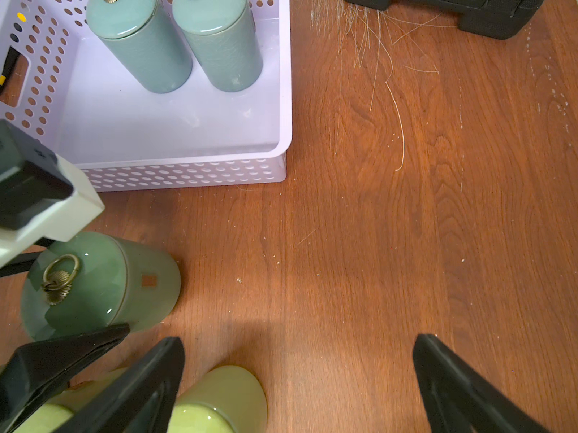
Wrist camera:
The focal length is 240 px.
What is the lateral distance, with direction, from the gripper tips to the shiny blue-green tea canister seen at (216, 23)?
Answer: 0.087 metres left
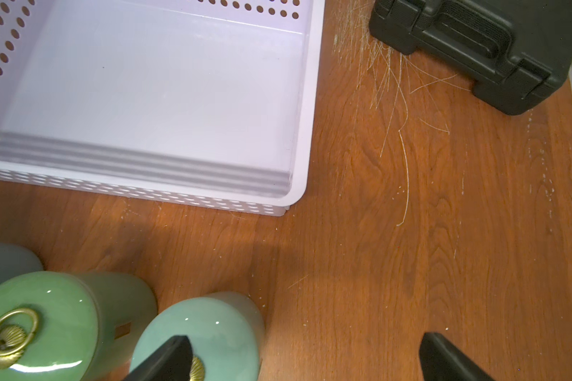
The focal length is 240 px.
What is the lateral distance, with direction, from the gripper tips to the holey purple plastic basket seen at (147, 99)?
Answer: 0.184 metres left
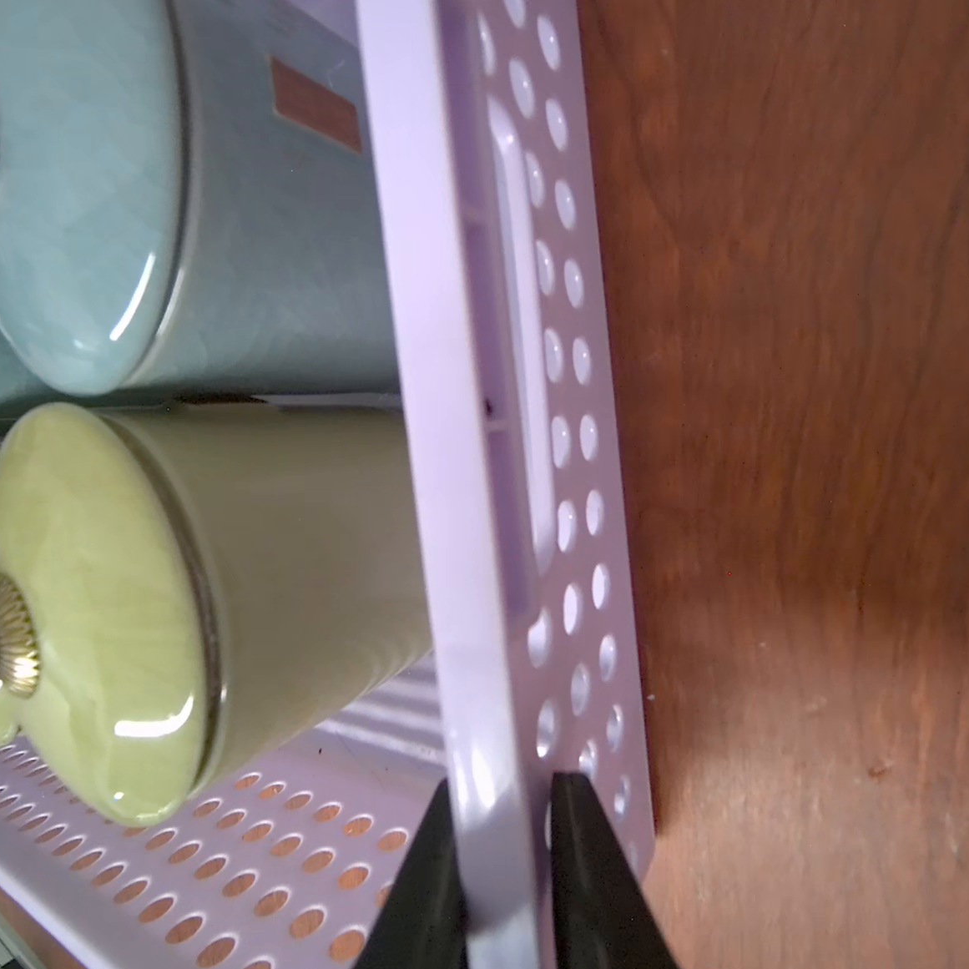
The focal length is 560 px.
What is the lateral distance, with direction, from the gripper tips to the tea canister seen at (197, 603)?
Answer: 0.059 metres left
